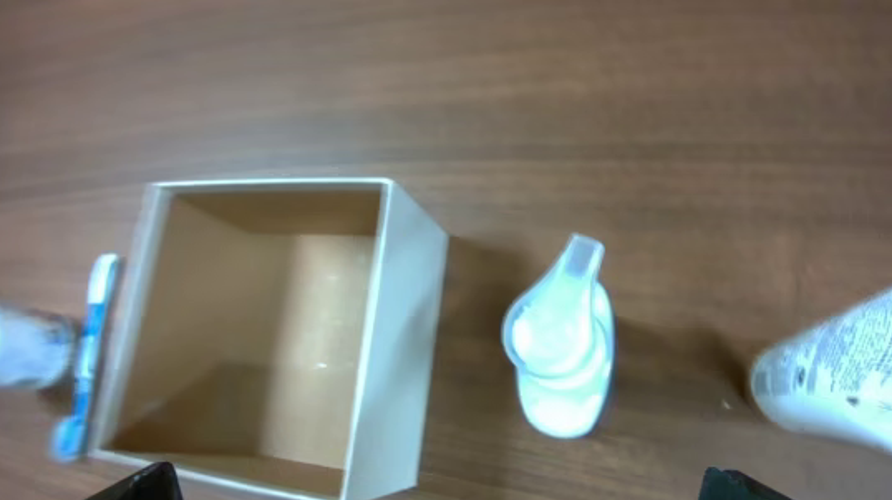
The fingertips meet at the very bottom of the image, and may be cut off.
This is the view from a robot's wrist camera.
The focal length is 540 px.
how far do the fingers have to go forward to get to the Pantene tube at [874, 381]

approx. 7.3 cm

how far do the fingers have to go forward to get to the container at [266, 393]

approx. 28.2 cm

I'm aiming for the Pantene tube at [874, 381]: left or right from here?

right

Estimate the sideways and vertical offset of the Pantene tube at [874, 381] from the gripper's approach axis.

right: 13.4 cm, down: 2.5 cm

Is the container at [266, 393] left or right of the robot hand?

left

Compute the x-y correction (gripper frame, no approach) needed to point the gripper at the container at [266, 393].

left: 15.1 cm, down: 17.7 cm

